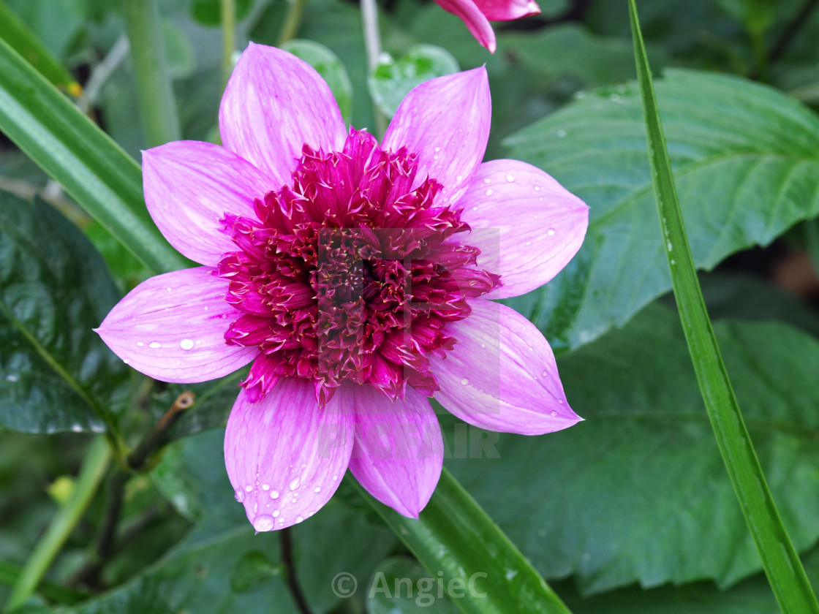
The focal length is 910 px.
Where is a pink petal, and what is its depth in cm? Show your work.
Position in the image: (176, 327)
Endpoints: (106, 319), (258, 350)
Apparent span = √((258 - 106)² + (350 - 319)²) = 155 px
Actual span ≈ 2.3 cm
Depth = focal length × actual span / apparent span = 910 × 2.3 / 155 = 13.5 cm
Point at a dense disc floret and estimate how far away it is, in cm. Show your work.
Position in the image: (349, 273)
Endpoints: (243, 383), (440, 189)
Apparent span = √((440 - 243)² + (383 - 189)²) = 276 px
Actual span ≈ 4.1 cm
Depth = focal length × actual span / apparent span = 910 × 4.1 / 276 = 13.5 cm
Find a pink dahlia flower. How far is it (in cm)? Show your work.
Position in the image: (350, 283)
Endpoints: (226, 90), (439, 473)
Apparent span = √((439 - 226)² + (473 - 90)²) = 438 px
Actual span ≈ 6.6 cm
Depth = focal length × actual span / apparent span = 910 × 6.6 / 438 = 13.7 cm
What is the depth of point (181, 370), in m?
0.133
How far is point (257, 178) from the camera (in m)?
0.143
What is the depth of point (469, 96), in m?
0.146
